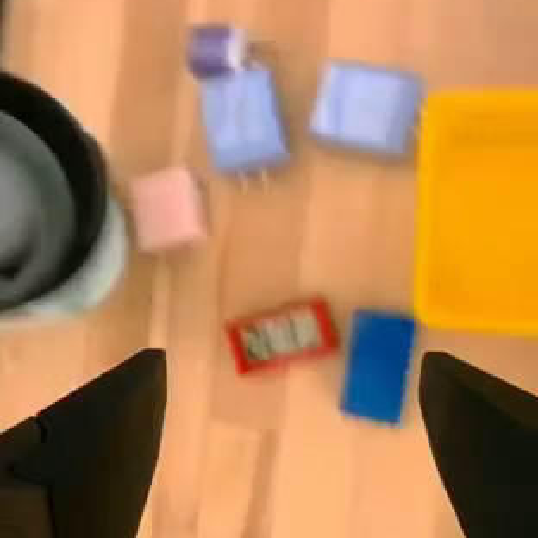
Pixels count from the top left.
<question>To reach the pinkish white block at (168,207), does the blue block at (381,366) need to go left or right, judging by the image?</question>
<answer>left</answer>
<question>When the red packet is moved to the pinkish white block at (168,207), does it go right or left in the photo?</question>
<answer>left</answer>
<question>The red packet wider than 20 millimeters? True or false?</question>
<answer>true</answer>
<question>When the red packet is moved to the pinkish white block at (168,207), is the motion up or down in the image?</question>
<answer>up</answer>
